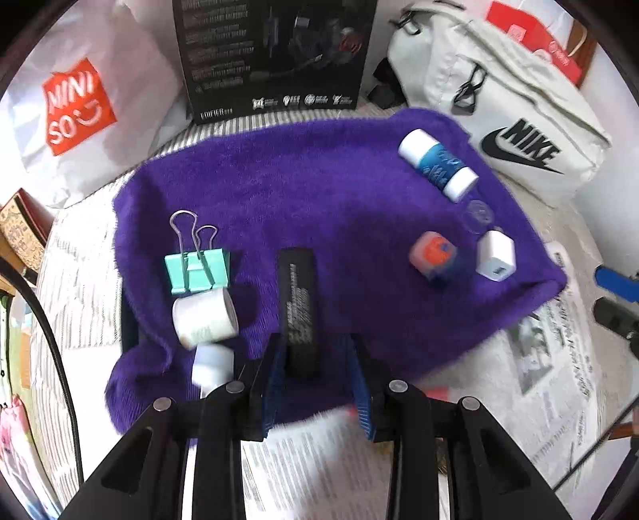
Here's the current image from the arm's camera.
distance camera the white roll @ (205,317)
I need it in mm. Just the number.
118

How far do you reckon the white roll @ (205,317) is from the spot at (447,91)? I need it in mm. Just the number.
315

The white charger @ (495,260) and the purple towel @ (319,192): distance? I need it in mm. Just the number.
152

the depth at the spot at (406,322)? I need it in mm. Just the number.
151

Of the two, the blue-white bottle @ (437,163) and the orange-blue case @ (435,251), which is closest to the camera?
orange-blue case

